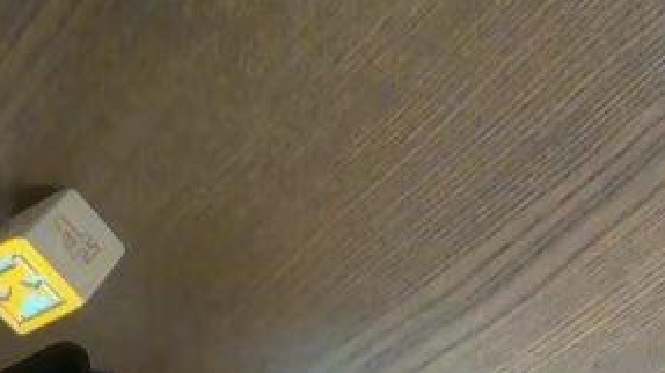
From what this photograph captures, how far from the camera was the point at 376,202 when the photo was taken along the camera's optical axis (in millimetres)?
257

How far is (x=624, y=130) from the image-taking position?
0.22 metres

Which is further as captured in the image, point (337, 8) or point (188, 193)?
point (188, 193)

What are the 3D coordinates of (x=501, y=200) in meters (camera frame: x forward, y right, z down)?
(0.246, 0.057, 0.005)

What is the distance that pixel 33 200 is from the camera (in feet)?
0.94

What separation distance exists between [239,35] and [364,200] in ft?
0.22

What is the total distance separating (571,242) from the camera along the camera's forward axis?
0.25m

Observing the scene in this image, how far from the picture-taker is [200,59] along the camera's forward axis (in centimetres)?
24.3

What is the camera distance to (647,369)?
271 mm

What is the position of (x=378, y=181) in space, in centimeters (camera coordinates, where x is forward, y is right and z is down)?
(25.2, 1.6, -0.2)

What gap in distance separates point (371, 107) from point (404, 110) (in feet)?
0.03

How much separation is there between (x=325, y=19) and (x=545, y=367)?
0.15 metres

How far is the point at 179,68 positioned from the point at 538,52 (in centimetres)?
11.2

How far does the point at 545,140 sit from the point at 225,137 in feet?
0.34

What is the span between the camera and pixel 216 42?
0.24 m

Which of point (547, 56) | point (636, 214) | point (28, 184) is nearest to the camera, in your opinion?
point (547, 56)

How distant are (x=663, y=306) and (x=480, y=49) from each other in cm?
11.6

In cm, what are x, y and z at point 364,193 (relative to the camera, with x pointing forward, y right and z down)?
(25.6, 1.2, 0.2)

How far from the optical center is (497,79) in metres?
0.23

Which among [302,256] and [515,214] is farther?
[302,256]

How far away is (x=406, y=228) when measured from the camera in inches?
10.22

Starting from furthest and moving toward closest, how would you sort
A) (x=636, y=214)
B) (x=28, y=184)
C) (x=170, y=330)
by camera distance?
(x=170, y=330) → (x=28, y=184) → (x=636, y=214)

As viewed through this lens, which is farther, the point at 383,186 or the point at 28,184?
the point at 28,184
